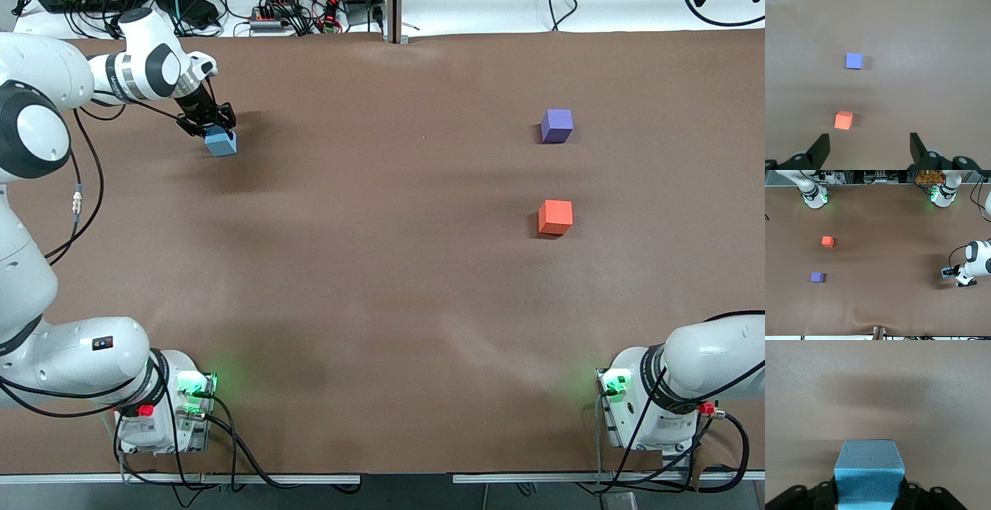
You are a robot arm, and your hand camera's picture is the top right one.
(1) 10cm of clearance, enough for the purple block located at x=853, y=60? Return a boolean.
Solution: True
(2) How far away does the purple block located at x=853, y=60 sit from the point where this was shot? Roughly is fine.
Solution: 56cm.
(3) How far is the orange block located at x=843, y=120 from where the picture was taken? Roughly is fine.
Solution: 59cm.
